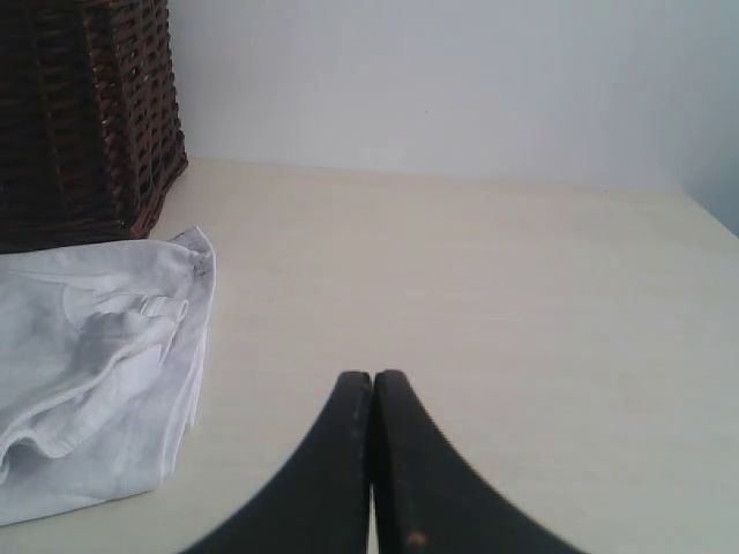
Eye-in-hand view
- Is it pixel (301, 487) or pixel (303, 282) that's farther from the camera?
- Pixel (303, 282)
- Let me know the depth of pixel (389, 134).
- 26.7 in
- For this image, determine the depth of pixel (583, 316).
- 18.5 in
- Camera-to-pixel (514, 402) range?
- 14.9 in
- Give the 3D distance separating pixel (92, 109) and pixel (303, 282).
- 8.0 in
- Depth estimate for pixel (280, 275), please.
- 18.9 in
